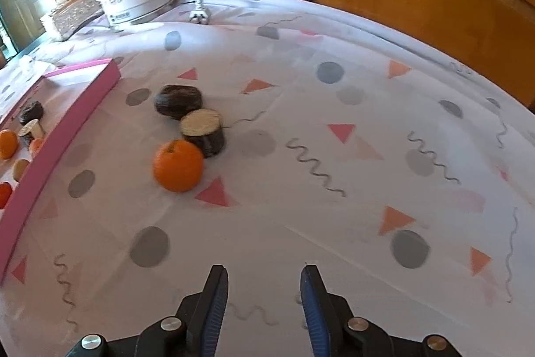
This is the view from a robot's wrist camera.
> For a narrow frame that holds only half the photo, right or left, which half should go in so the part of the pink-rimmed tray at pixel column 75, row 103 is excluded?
Right.
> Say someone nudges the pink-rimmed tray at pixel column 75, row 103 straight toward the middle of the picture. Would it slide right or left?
Right.
